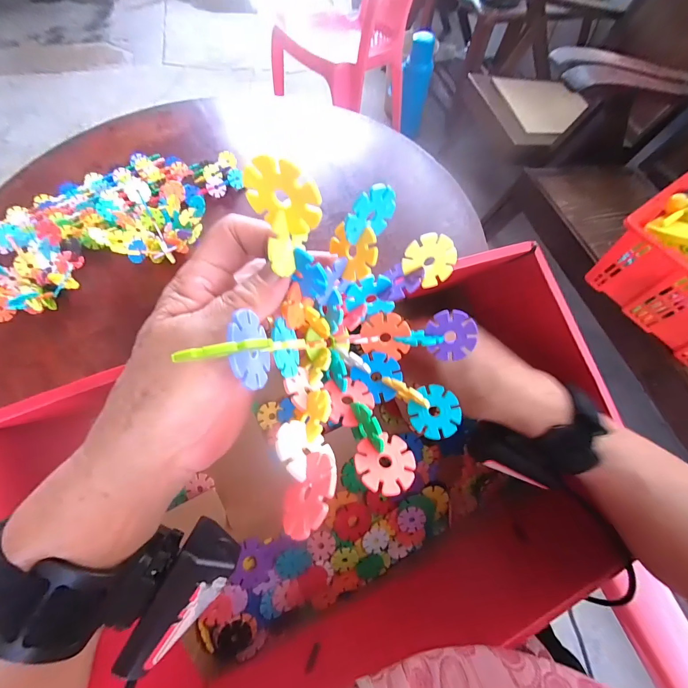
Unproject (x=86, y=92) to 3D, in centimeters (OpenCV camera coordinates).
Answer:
(-115.1, -112.3, 149.4)

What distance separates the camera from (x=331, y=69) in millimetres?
1041

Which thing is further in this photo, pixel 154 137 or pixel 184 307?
pixel 154 137

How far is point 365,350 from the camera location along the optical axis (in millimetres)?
221

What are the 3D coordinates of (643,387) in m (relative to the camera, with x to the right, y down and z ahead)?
(0.663, 0.098, 0.741)

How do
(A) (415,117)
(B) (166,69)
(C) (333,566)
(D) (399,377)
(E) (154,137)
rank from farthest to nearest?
(B) (166,69) → (A) (415,117) → (E) (154,137) → (C) (333,566) → (D) (399,377)

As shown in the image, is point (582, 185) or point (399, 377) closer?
point (399, 377)

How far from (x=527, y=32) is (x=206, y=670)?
5.513 feet

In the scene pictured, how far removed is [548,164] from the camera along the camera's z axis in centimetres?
98.7

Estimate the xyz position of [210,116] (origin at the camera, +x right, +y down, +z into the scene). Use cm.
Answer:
(-26.4, -45.2, 66.3)

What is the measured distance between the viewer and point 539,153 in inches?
39.29

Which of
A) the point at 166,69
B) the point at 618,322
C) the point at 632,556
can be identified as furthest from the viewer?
the point at 166,69

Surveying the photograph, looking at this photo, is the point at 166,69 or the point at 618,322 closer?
the point at 618,322

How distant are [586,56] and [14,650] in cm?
129.6

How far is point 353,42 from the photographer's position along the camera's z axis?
1213 millimetres

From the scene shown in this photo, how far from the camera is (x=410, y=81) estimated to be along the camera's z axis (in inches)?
51.24

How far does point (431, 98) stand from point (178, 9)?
1.443m

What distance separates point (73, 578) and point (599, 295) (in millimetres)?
966

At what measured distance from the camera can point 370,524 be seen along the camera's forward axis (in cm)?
38.1

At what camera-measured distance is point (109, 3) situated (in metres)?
1.763

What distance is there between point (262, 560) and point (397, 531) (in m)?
0.151

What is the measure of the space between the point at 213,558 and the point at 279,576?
22.3 centimetres

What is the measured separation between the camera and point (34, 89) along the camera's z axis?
57.80 inches
